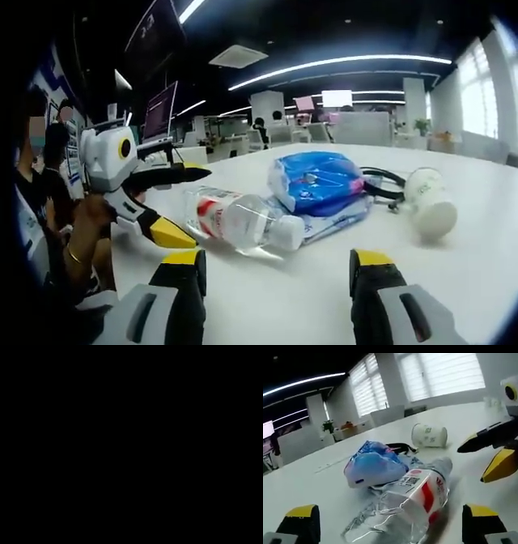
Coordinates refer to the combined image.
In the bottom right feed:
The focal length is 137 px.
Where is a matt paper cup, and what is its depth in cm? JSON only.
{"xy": [429, 435], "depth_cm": 34.9}
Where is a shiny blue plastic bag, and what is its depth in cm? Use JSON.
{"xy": [373, 466], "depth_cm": 21.3}
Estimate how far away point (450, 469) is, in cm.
19.2
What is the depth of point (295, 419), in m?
4.366
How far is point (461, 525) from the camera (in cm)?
11.7
